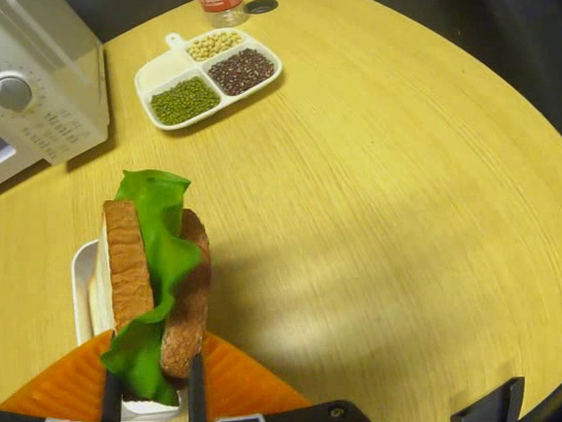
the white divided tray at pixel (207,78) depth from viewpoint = 32.8 cm
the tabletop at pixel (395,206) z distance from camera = 24.2 cm
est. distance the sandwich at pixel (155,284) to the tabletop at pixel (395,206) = 18.8 cm
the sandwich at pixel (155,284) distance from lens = 11.6 cm
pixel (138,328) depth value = 10.1 cm
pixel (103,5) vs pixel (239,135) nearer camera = pixel (239,135)
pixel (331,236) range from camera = 23.9 cm
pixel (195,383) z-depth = 9.5 cm
